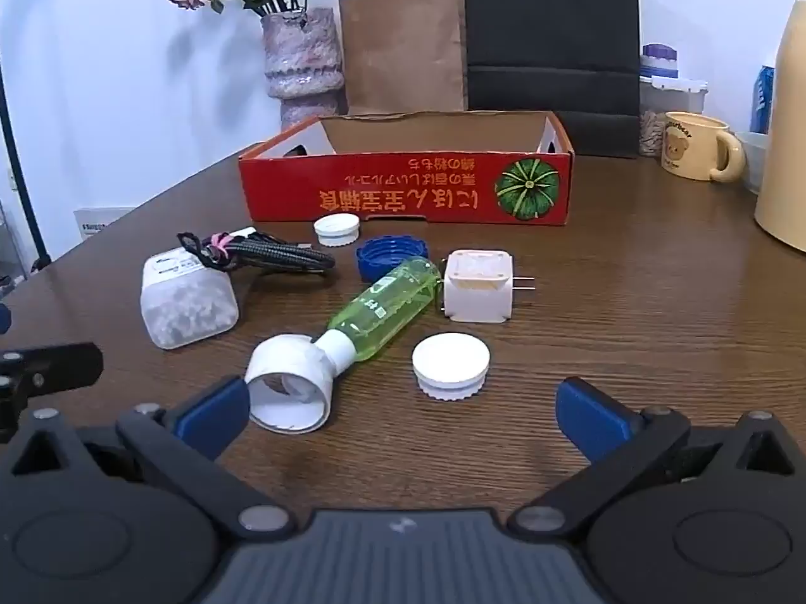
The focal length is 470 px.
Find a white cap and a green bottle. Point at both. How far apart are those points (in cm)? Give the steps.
White cap: at (451, 361), depth ≈ 24.0 cm
Green bottle: at (366, 325), depth ≈ 26.0 cm
Difference in the image plane ≈ 4.8 cm
Depth difference = 26.0 - 24.0 = 2.0 cm
Total distance = √(difference in the image plane² + depth difference²) = √(4.8² + 2.0²) = 5.2 cm
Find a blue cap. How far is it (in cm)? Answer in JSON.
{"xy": [380, 256], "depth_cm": 35.1}
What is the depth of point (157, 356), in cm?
28.2
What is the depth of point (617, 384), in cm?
23.4
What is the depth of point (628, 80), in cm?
56.5
